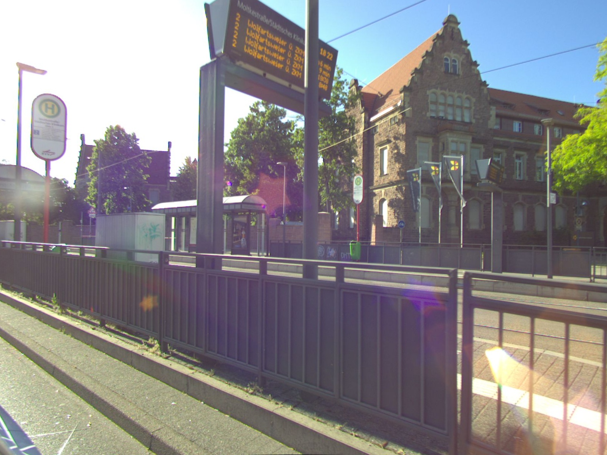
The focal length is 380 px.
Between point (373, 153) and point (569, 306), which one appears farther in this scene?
point (373, 153)

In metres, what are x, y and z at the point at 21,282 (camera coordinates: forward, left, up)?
(6.89, 5.19, -0.99)

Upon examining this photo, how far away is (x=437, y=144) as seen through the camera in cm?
3314

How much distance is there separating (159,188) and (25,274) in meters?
72.1

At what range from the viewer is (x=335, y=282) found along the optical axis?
1239 cm

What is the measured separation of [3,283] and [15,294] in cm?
114

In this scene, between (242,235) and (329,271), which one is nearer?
(329,271)

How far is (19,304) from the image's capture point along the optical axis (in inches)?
245

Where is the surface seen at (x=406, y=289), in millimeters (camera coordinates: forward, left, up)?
(10666, -2887, -1700)

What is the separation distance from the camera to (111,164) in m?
48.3

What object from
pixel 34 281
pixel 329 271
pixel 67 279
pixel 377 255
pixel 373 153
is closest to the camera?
pixel 67 279

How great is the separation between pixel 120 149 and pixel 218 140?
53020 millimetres

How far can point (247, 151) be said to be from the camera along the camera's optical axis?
49.8 meters

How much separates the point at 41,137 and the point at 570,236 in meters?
37.1

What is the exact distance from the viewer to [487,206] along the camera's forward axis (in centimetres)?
3497

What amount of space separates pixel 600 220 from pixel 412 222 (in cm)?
2311

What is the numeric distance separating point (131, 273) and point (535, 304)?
1306 cm

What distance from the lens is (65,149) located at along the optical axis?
689 cm

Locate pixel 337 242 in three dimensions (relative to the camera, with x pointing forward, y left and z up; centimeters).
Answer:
(1621, -145, -61)

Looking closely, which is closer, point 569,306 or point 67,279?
point 67,279

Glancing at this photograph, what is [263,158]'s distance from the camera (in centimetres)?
4993

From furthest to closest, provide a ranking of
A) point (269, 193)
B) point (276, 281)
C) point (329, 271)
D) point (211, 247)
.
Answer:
point (269, 193) → point (329, 271) → point (276, 281) → point (211, 247)

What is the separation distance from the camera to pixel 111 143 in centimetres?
4854
